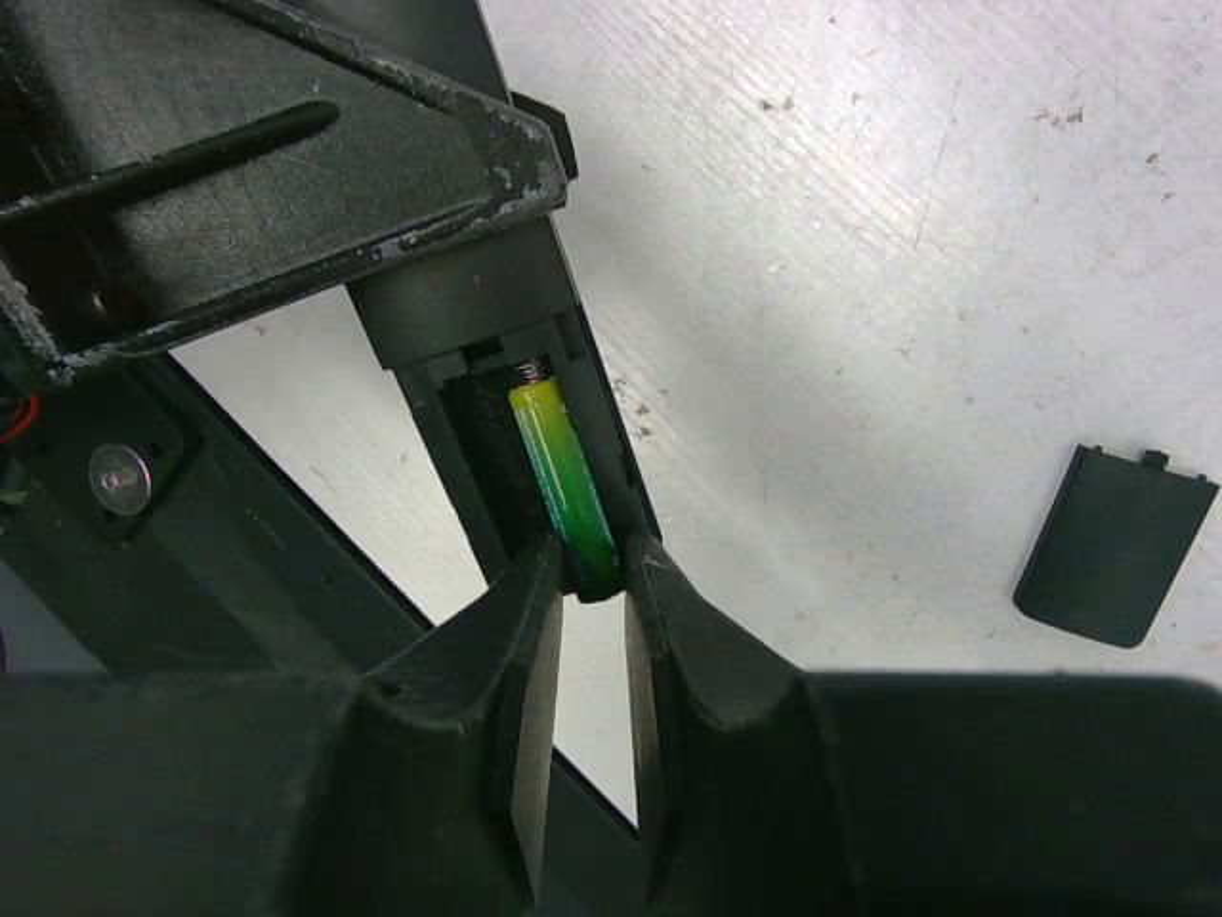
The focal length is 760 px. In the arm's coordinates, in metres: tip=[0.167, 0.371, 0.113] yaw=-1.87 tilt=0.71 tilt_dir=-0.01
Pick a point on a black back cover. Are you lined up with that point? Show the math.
Black back cover: pixel (1114, 545)
Spot straight below the gripper: (592, 550)
Offset right in the image: about 0.134 m
Offset up in the image: about -0.021 m
Image right, in the arm's axes = (cos(yaw), sin(yaw)) = (cos(-1.87), sin(-1.87)) = (-0.295, -0.956)
Image up, in the arm's axes = (-sin(yaw), cos(yaw)) = (0.956, -0.295)
Move = offset right * image right + offset up * image up = 0.134 * (-0.295, -0.956) + (-0.021) * (0.956, -0.295) = (-0.060, -0.122) m
Goal = tip + move = (0.167, 0.371) + (-0.060, -0.122) = (0.107, 0.249) m
Distance to move = sqrt((-0.060)^2 + (-0.122)^2) = 0.136 m
Lined up (within 0.02 m)? 0.136 >= 0.02, so no
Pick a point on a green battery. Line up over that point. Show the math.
Green battery: pixel (558, 472)
Spot straight below the gripper: (592, 550)
Offset right in the image: about -0.004 m
Offset up in the image: about 0.017 m
Image right, in the arm's axes = (cos(yaw), sin(yaw)) = (cos(-1.87), sin(-1.87)) = (-0.295, -0.956)
Image up, in the arm's axes = (-sin(yaw), cos(yaw)) = (0.956, -0.295)
Move = offset right * image right + offset up * image up = -0.004 * (-0.295, -0.956) + 0.017 * (0.956, -0.295) = (0.017, -0.001) m
Goal = tip + move = (0.167, 0.371) + (0.017, -0.001) = (0.184, 0.370) m
Distance to move = sqrt(0.017^2 + (-0.001)^2) = 0.017 m
Lined up already (within 0.02 m)? 0.017 < 0.02, so yes
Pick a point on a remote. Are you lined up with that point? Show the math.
Remote: pixel (478, 306)
Spot straight below the gripper: (592, 550)
Offset right in the image: about -0.017 m
Offset up in the image: about 0.048 m
Image right, in the arm's axes = (cos(yaw), sin(yaw)) = (cos(-1.87), sin(-1.87)) = (-0.295, -0.956)
Image up, in the arm's axes = (-sin(yaw), cos(yaw)) = (0.956, -0.295)
Move = offset right * image right + offset up * image up = -0.017 * (-0.295, -0.956) + 0.048 * (0.956, -0.295) = (0.051, 0.002) m
Goal = tip + move = (0.167, 0.371) + (0.051, 0.002) = (0.218, 0.373) m
Distance to move = sqrt(0.051^2 + 0.002^2) = 0.051 m
Lined up (within 0.02 m)? 0.051 >= 0.02, so no
